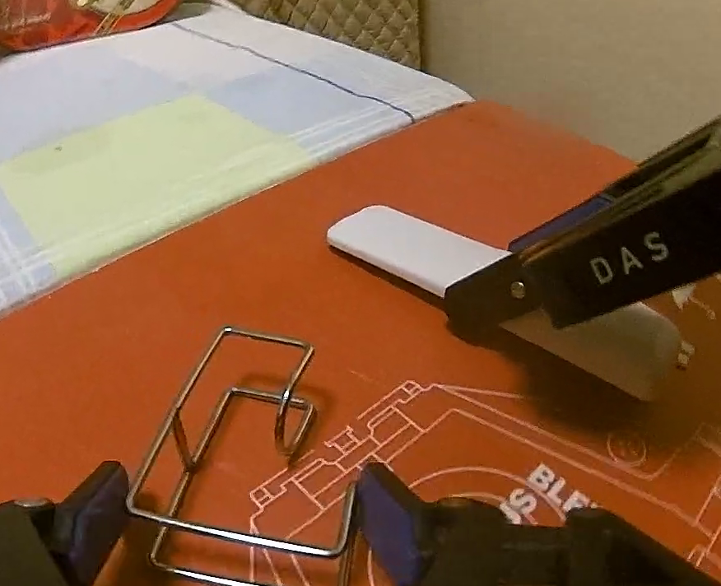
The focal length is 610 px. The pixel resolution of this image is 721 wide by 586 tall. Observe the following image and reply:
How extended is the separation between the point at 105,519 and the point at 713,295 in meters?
0.261

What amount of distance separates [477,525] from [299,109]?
31.4 cm

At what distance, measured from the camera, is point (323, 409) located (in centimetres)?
19.4

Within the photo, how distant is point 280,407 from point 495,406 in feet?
0.232

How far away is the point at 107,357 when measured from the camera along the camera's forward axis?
204 mm

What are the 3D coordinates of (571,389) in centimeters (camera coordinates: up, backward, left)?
(-3.2, -20.5, -7.5)

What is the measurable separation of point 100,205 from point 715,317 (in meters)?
0.291

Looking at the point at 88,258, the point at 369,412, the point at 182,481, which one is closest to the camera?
the point at 182,481

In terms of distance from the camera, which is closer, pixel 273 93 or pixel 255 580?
pixel 255 580

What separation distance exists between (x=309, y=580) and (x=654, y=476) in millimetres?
115

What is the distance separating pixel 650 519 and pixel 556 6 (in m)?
0.803

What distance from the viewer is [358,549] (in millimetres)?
156

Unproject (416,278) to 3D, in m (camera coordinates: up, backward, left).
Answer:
(0.005, -0.229, -0.021)

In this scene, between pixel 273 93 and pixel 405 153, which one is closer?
pixel 405 153

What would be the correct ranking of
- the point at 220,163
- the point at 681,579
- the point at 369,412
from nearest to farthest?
the point at 681,579, the point at 369,412, the point at 220,163

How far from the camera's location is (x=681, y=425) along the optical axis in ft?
0.636

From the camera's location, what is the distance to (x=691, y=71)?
2.262 ft

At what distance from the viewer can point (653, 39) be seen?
70.7cm

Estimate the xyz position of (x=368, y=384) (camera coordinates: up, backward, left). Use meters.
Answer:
(-0.030, -0.203, -0.003)

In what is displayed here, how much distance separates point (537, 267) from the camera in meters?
0.146

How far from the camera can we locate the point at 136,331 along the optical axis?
21.5cm

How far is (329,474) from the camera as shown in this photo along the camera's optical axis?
0.574 feet

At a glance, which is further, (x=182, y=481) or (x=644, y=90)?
(x=644, y=90)
